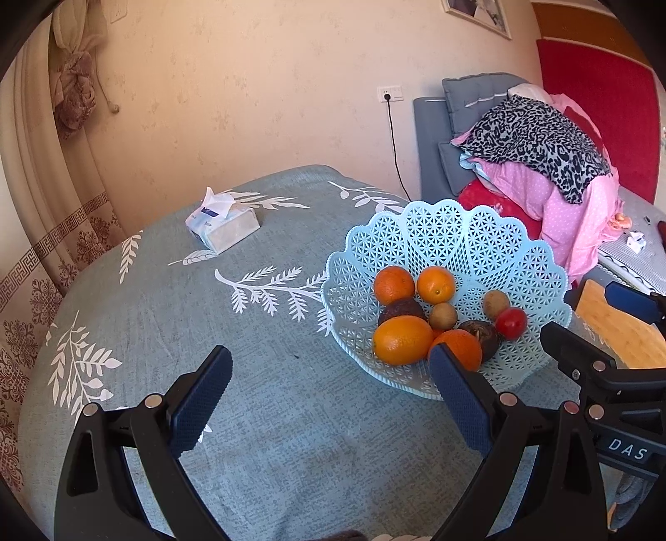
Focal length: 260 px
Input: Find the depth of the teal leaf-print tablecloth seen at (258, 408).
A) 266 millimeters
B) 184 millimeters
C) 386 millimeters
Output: B
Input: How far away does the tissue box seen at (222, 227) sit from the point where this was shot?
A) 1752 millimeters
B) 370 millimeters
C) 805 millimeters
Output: B
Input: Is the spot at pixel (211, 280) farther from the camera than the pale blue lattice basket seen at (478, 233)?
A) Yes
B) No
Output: A
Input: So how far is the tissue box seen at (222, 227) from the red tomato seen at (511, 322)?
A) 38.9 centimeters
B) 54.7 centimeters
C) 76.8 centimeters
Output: A
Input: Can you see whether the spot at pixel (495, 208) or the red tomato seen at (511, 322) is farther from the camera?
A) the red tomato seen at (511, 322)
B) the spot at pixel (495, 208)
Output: B
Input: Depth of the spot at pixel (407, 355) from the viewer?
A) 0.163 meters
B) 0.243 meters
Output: A
